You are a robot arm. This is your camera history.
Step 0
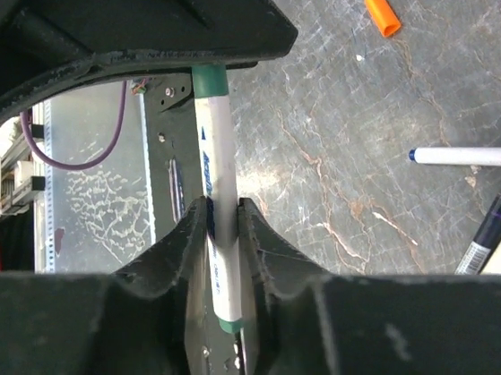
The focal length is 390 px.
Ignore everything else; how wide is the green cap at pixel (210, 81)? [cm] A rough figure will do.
1 centimetre.
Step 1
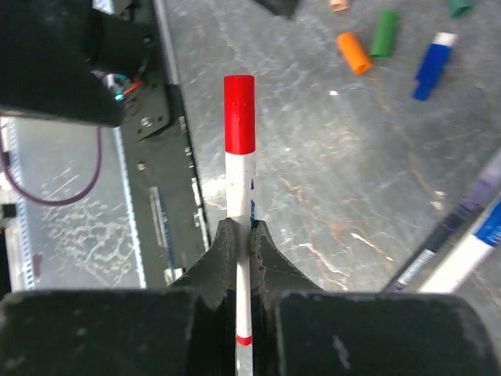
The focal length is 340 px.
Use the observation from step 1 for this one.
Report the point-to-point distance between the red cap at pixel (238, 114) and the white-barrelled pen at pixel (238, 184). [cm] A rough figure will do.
3 centimetres.
